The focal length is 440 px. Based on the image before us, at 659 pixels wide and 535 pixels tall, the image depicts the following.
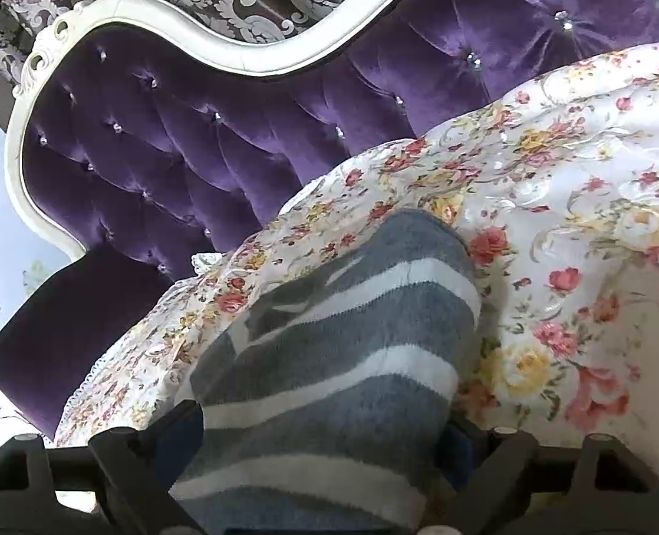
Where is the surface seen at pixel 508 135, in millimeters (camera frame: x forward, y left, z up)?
(302, -134, 101)

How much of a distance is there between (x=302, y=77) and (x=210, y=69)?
160mm

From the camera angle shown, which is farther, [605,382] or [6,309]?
[6,309]

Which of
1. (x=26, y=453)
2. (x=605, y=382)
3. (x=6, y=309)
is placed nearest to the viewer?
(x=26, y=453)

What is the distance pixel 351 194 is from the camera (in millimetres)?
444

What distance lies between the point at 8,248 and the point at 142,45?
536 millimetres

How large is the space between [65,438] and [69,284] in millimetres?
291

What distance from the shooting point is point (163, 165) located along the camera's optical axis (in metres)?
0.657

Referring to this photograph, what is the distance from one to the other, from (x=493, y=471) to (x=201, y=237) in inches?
26.77

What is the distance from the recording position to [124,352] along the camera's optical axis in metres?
0.594

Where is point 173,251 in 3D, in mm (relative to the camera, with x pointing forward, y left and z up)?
(711, 262, 30)

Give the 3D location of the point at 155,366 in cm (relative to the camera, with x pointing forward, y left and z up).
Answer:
(42.7, 18.1, -10.2)

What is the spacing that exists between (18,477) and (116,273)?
2.305 feet

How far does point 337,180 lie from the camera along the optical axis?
49.2 centimetres

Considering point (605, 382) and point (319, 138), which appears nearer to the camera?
point (605, 382)

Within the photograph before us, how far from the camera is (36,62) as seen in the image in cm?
65.8

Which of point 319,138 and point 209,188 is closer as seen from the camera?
point 319,138

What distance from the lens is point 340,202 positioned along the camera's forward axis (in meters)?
0.439

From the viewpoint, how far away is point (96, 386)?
0.555m

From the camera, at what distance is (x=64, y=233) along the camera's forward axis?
0.717 m

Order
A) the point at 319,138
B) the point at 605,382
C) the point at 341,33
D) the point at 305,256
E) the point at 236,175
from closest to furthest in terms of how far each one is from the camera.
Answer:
the point at 605,382 → the point at 305,256 → the point at 341,33 → the point at 319,138 → the point at 236,175

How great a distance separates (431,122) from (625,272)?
31.8cm

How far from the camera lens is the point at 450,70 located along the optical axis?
0.375 meters
